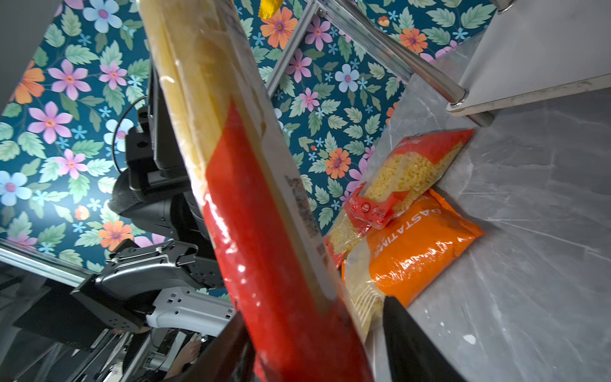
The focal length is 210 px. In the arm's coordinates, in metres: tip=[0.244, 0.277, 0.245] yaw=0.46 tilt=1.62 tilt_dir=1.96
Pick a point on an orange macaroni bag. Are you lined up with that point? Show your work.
Orange macaroni bag: at (420, 244)
Spot straight below the gripper: below the image
Error right in the image ≈ -0.008 m
Error up in the image ≈ 0.179 m
Image right, in the arm's axes = (cos(yaw), sin(yaw)) = (cos(0.46), sin(0.46)) = (0.896, 0.444)
Image up, in the arm's axes = (-sin(yaw), cos(yaw)) = (-0.444, 0.896)
Move = error right × image right + error up × image up = -0.008 × (0.896, 0.444) + 0.179 × (-0.444, 0.896) = (-0.087, 0.157) m
New position = tip + move = (0.244, 0.277) + (-0.087, 0.157) = (0.157, 0.434) m
Distance to move = √((-0.087)² + 0.157²) = 0.179 m
Lined up (within 0.02 m)? 0.179 ≥ 0.02, so no
